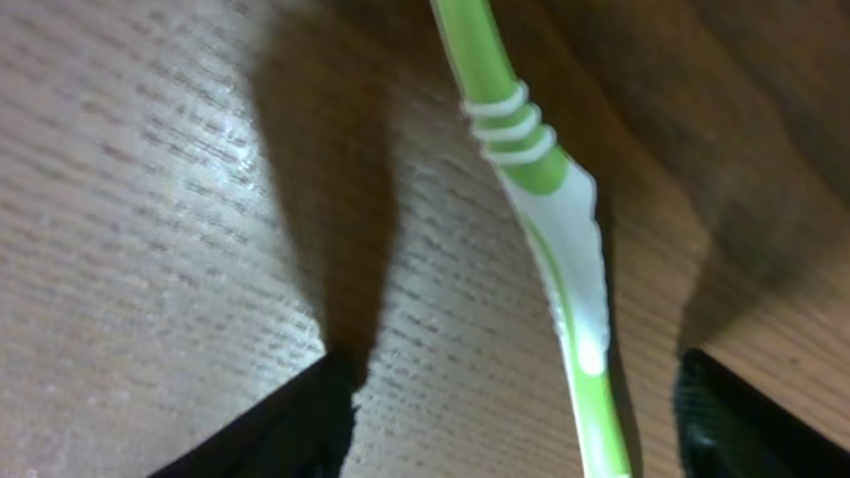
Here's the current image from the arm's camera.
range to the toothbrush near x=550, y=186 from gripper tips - 4 cm
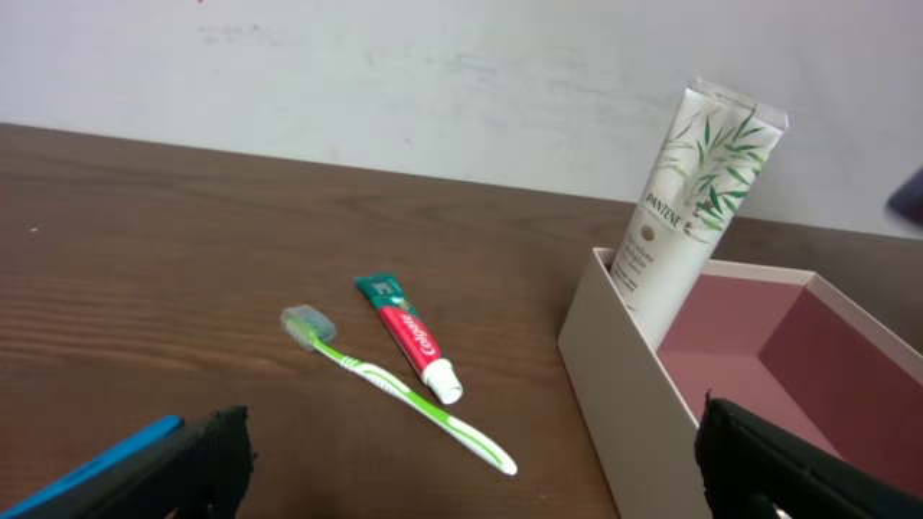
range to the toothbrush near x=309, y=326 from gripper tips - 25 cm
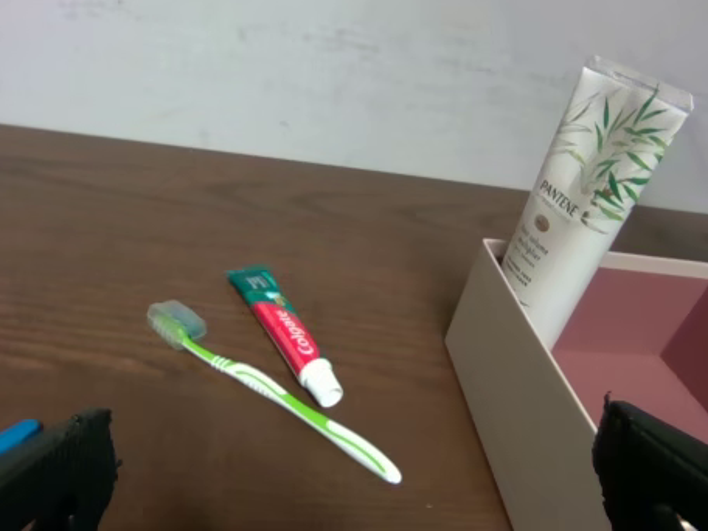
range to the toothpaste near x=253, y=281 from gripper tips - 29 cm
